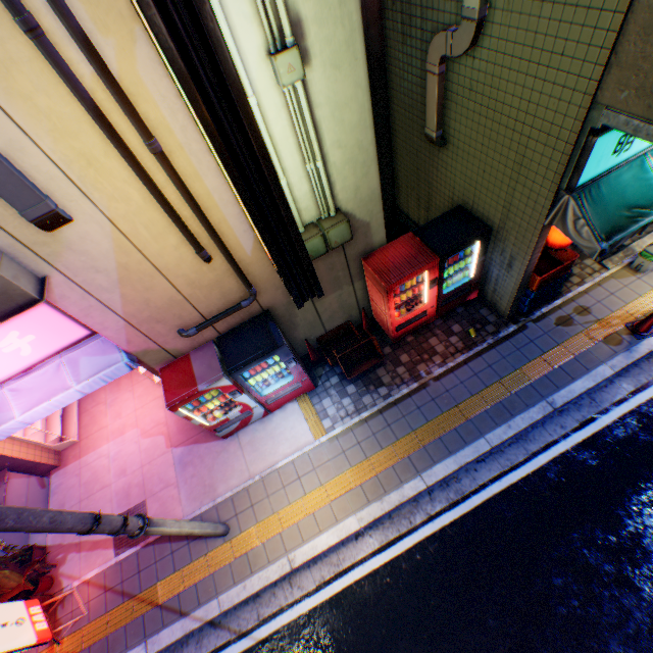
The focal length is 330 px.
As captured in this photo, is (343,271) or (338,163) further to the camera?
(343,271)

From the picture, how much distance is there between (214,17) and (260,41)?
185cm

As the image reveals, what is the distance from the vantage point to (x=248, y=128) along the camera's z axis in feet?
7.97

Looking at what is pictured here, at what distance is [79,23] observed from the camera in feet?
8.79

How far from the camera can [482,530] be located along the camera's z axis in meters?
5.50

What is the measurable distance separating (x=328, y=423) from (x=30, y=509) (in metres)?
4.77

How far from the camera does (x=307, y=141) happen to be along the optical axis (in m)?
4.27

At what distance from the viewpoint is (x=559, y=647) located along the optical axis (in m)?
4.61

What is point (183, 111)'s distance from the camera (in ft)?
11.6

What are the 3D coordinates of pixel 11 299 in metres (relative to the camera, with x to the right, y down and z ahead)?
(-3.54, -0.30, 3.67)

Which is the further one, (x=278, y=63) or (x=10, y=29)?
(x=278, y=63)

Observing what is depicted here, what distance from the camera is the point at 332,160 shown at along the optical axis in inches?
184

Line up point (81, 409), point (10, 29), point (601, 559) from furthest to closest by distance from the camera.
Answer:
point (81, 409)
point (601, 559)
point (10, 29)

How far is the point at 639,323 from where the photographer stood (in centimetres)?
629

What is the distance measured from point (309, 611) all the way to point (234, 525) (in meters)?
1.93

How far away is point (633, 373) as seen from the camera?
20.4 feet

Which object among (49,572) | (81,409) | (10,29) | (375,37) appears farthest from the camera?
(81,409)

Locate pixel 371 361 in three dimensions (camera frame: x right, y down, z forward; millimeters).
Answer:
(1007, 780, 7238)

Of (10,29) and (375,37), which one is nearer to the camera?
(10,29)

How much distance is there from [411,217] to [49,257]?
7.72m

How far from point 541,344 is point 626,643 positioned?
458 centimetres

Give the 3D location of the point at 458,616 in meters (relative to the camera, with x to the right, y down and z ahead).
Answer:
(2.03, 4.46, 5.01)

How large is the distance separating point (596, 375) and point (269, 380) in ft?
20.5
